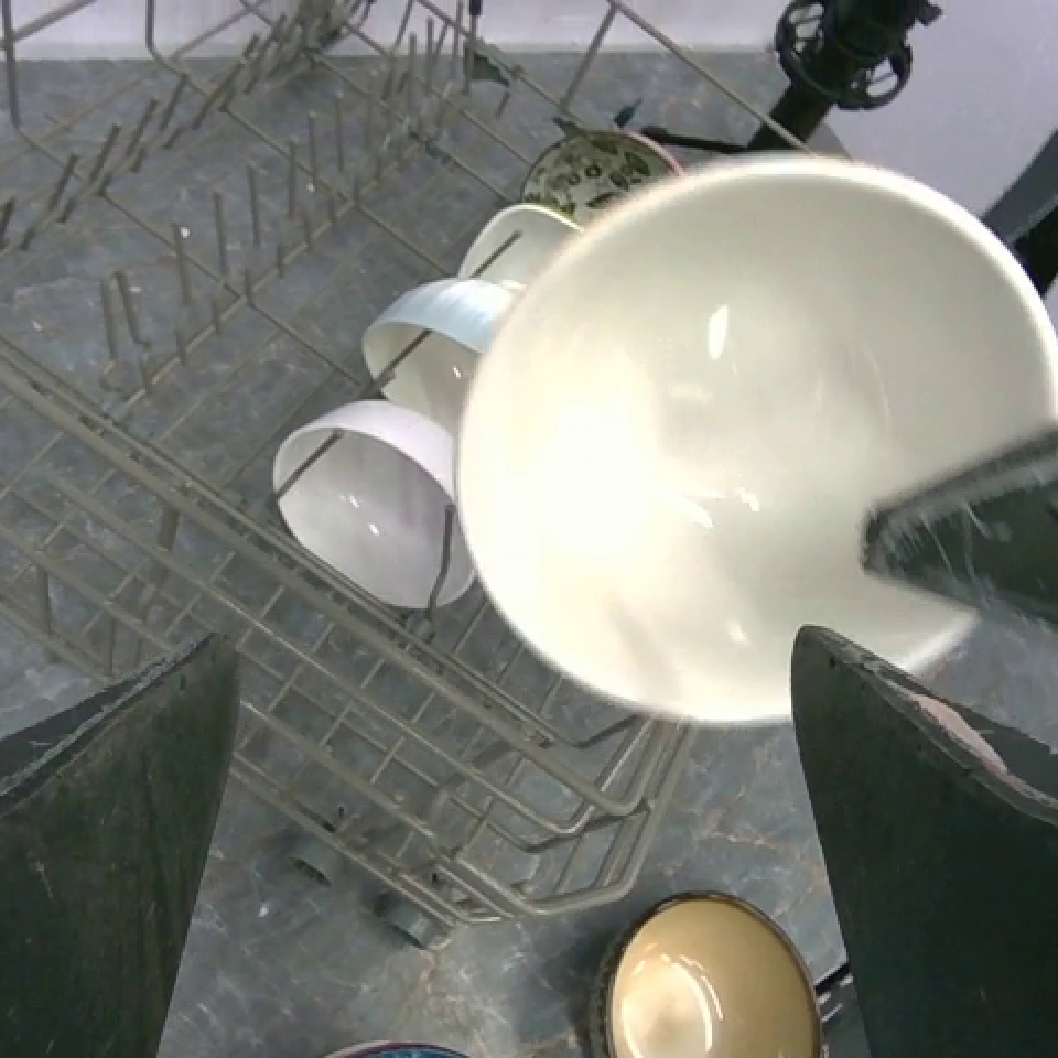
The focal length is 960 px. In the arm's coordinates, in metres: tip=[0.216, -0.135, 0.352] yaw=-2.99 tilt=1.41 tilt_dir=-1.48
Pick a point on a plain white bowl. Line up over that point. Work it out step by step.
Plain white bowl: at (772, 351)
Going straight down, the gripper lands at: (263, 928)
Gap right in the image ≈ 0.053 m
Gap up in the image ≈ 0.068 m
Image right, in the arm's axes = (cos(yaw), sin(yaw)) = (cos(-2.99), sin(-2.99)) = (-0.989, -0.151)
Image up, in the arm's axes = (-sin(yaw), cos(yaw)) = (0.151, -0.989)
Move = gap right × image right + gap up × image up = 0.053 × (-0.989, -0.151) + 0.068 × (0.151, -0.989) = (-0.042, -0.075) m
Target = tip + move = (0.216, -0.135) + (-0.042, -0.075) = (0.174, -0.210) m
Length of the move = √((-0.042)² + (-0.075)²) = 0.086 m
Lined up to begin with (within 0.02 m)? 0.086 ≥ 0.02, so no
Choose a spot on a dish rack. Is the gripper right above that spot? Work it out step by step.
Dish rack: at (142, 419)
Going straight down, the gripper lands at: (263, 928)
Gap right in the image ≈ -0.098 m
Gap up in the image ≈ 0.254 m
Image right, in the arm's axes = (cos(yaw), sin(yaw)) = (cos(-2.99), sin(-2.99)) = (-0.989, -0.151)
Image up, in the arm's axes = (-sin(yaw), cos(yaw)) = (0.151, -0.989)
Move = gap right × image right + gap up × image up = -0.098 × (-0.989, -0.151) + 0.254 × (0.151, -0.989) = (0.135, -0.236) m
Target = tip + move = (0.216, -0.135) + (0.135, -0.236) = (0.351, -0.371) m
Length of the move = √(0.135² + (-0.236)²) = 0.272 m
Lined up (within 0.02 m)? 0.272 ≥ 0.02, so no
